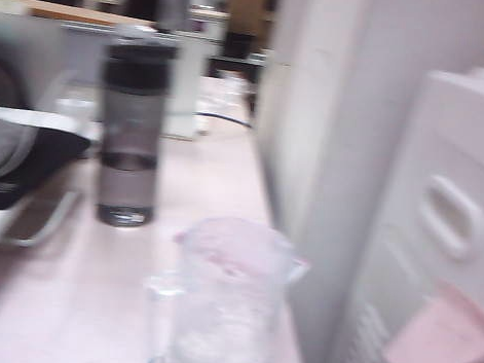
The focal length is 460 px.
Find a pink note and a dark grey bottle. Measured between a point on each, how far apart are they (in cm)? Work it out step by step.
Pink note: pixel (451, 336), depth ≈ 31.3 cm
Dark grey bottle: pixel (136, 70), depth ≈ 43.6 cm
Gap across the image ≈ 31.1 cm
Depth gap = 43.6 - 31.3 = 12.3 cm
Straight-line distance = √(gap across the image² + depth gap²) = √(31.1² + 12.3²) = 33.4 cm
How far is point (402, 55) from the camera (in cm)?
44.2
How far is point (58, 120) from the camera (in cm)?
61.8
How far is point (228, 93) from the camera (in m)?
1.103
